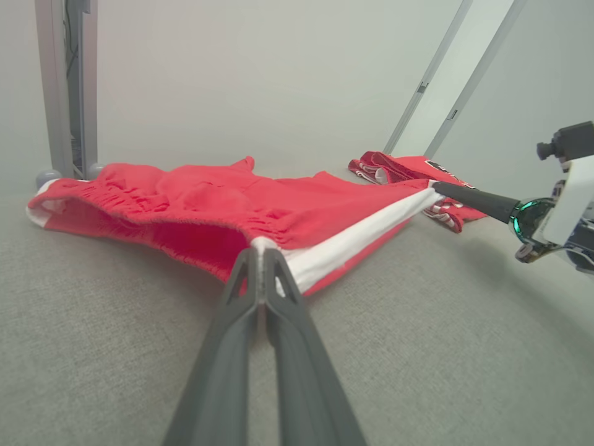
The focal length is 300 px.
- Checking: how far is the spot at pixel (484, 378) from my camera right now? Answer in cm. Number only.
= 22.8
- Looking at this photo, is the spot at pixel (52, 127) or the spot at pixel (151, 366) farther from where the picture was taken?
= spot at pixel (52, 127)
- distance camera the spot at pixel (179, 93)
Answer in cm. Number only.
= 52.7
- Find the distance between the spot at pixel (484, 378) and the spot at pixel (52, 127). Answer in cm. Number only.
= 59.5
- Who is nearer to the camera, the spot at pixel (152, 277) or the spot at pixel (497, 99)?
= spot at pixel (152, 277)
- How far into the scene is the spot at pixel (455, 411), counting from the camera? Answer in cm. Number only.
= 19.3
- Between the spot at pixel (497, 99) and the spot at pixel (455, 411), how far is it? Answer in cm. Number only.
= 100.5
